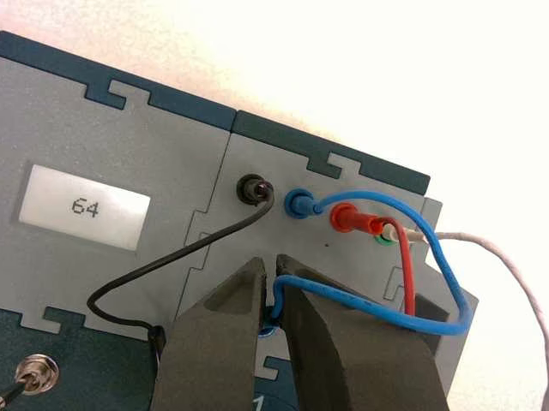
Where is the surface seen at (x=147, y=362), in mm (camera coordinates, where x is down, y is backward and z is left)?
(71, -160, 57)

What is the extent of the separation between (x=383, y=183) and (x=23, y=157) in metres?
0.16

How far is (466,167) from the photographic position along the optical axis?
0.27m

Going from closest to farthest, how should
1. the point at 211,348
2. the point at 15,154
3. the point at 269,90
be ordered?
the point at 211,348
the point at 15,154
the point at 269,90

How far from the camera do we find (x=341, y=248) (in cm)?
17.7

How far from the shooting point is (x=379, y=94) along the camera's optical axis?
0.807 feet

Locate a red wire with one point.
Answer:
(407, 274)

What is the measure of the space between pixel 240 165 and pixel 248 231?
0.03m

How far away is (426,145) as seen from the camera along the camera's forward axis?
0.841 ft

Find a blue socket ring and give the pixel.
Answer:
[266,330]

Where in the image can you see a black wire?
[169,259]

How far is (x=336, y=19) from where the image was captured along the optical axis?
23.6cm

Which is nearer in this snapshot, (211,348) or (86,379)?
(211,348)

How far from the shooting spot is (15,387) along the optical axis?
5.30 inches

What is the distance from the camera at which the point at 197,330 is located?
0.256 ft

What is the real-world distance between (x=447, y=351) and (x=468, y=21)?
21.9 cm

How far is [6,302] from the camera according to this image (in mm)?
145

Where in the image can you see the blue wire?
[391,315]

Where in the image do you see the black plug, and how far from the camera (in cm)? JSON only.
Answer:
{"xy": [254, 187], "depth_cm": 15.8}

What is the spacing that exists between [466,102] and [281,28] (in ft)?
0.46

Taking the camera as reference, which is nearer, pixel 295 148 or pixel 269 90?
pixel 295 148

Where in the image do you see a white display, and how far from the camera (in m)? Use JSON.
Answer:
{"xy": [84, 209], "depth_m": 0.150}

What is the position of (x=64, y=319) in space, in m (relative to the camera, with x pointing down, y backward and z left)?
(0.049, -0.151, 0.090)
